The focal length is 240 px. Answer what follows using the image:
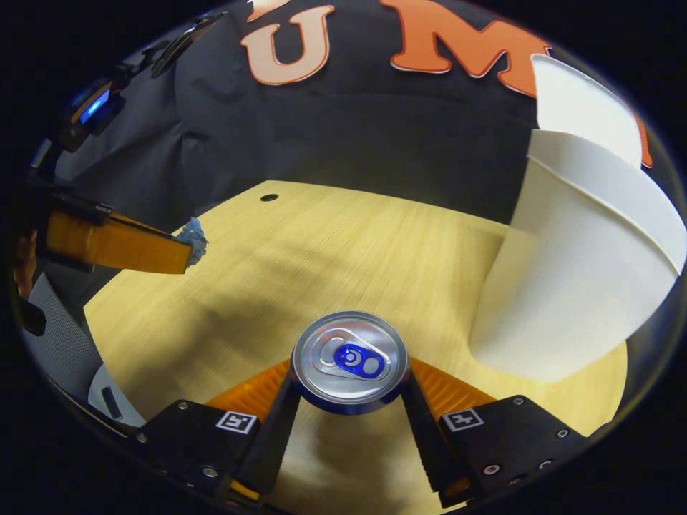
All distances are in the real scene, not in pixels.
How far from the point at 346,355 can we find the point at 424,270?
0.23 meters

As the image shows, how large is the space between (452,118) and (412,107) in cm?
8.3

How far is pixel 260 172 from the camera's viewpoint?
65.5 cm

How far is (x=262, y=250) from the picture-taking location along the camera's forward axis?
1.141 feet

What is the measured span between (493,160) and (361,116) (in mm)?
298

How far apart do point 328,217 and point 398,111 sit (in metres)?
0.29

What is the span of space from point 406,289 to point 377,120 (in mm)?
398

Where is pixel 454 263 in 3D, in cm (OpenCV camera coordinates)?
(16.6, 1.0, 31.5)

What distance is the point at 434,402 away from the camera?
81mm

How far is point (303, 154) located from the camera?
57.0 cm

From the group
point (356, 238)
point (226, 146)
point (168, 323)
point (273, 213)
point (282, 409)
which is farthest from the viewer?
point (226, 146)

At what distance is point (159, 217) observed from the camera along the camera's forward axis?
1.965 ft

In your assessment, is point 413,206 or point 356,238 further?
point 413,206

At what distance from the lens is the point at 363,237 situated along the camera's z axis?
0.37 meters

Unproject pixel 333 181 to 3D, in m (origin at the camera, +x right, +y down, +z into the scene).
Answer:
(-0.029, -0.242, 0.610)

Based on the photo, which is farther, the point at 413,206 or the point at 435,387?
the point at 413,206

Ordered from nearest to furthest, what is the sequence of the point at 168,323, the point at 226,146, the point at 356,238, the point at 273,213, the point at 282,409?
the point at 282,409 → the point at 168,323 → the point at 356,238 → the point at 273,213 → the point at 226,146

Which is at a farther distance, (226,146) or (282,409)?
(226,146)

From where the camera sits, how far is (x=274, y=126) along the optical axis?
515 millimetres

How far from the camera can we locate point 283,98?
0.42 meters

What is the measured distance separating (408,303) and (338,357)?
168 millimetres

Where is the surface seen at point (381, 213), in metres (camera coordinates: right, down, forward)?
(0.075, -0.098, 0.436)

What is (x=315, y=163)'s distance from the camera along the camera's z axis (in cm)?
57.8
